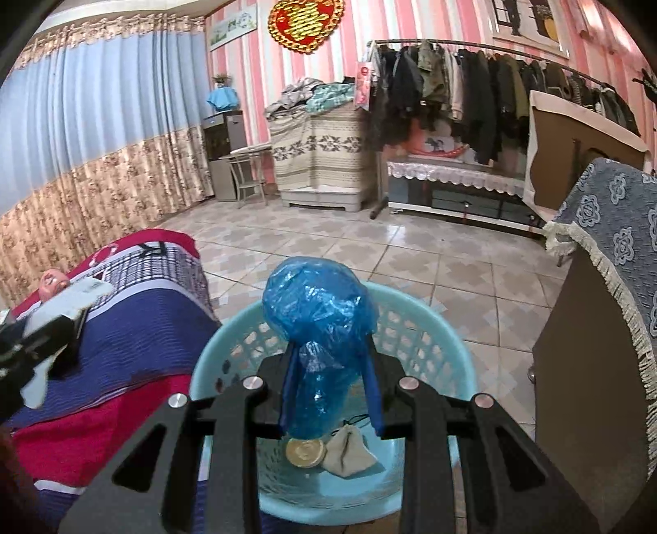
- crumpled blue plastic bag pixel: [316, 308]
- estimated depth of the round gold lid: 0.307 m
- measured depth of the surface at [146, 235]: 0.459 m
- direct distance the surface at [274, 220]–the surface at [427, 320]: 1.825 m
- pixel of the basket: [431, 325]
